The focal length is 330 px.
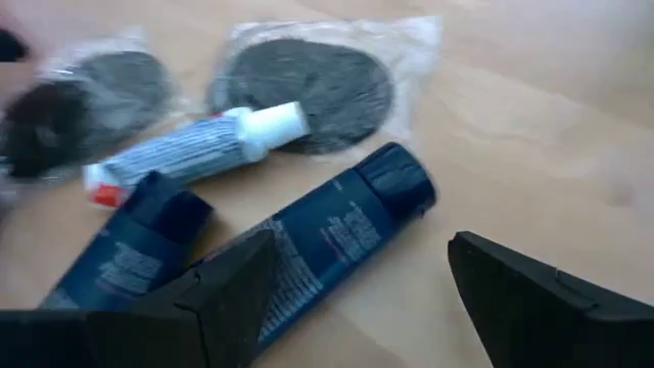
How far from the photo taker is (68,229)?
0.158 meters

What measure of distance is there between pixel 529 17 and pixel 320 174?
0.193 metres

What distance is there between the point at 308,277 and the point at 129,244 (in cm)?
6.4

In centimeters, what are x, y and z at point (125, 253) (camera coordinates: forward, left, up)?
(11.4, 7.1, -2.3)

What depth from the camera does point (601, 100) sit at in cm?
17.9

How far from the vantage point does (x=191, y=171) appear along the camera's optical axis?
5.67 inches

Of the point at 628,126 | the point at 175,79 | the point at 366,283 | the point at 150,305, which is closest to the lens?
the point at 150,305

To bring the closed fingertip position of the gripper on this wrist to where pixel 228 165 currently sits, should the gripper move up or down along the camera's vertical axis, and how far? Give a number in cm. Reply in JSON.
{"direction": "up", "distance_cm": 2.8}

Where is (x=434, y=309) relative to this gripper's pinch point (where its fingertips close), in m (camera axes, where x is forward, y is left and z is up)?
(0.016, -0.029, -0.028)

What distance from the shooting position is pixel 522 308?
0.072m

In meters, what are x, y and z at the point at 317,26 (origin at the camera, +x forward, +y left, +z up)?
(0.248, 0.009, 0.120)

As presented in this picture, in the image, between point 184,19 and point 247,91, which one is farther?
point 184,19

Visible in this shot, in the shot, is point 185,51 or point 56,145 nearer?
point 56,145

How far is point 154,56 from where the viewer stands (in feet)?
0.794

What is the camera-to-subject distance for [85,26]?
10.77 inches

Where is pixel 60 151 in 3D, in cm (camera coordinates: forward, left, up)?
(17.5, 14.3, 1.8)

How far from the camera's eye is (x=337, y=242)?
11.3 cm

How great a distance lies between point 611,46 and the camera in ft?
0.669

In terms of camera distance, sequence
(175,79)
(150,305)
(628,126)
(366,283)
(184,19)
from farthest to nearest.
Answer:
(184,19)
(175,79)
(628,126)
(366,283)
(150,305)

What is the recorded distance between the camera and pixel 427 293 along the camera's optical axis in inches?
5.07

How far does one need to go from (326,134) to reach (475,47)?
12.5cm

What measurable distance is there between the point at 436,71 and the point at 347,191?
0.128 metres

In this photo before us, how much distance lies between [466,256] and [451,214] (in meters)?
0.056

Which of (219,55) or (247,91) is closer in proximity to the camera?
(247,91)

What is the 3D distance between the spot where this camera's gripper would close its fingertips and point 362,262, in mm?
12

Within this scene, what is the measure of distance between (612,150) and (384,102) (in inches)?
4.45

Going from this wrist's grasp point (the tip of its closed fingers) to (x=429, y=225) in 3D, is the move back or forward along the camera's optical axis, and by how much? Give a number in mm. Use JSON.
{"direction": "forward", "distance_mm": 36}
